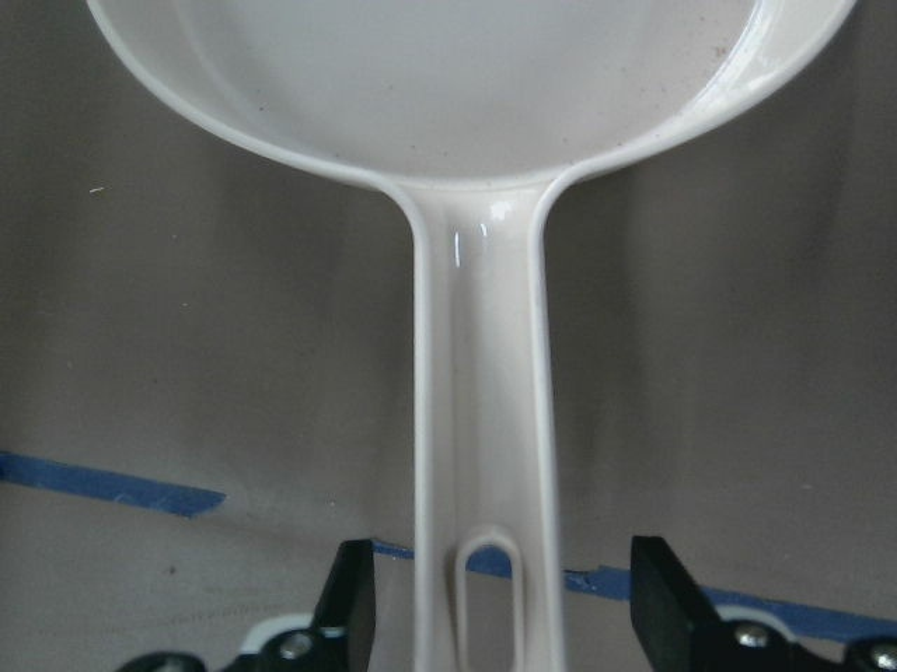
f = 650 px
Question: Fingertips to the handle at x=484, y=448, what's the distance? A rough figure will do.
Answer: 4 centimeters

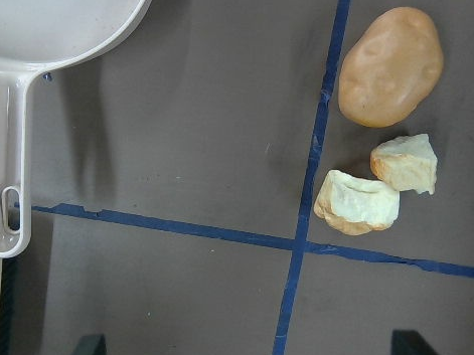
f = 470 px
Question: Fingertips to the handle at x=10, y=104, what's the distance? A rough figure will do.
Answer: 24 centimeters

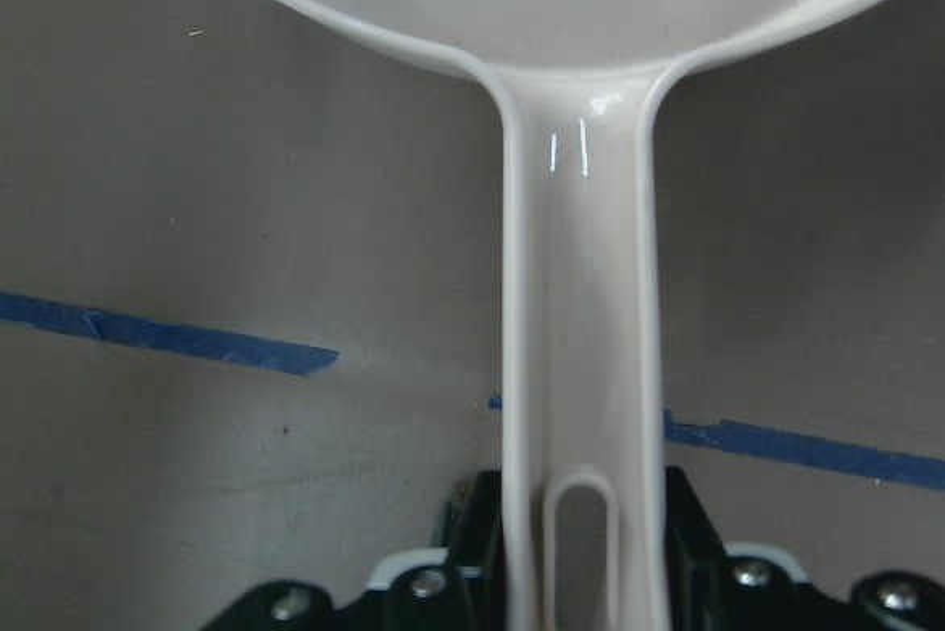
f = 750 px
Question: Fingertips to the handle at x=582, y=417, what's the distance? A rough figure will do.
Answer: 2 centimeters

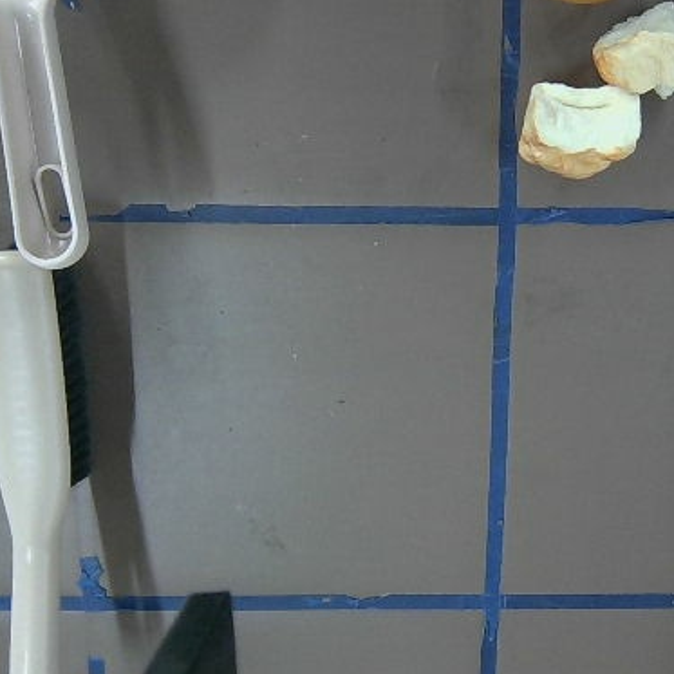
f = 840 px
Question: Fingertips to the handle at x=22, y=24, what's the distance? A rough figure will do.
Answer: 34 centimeters

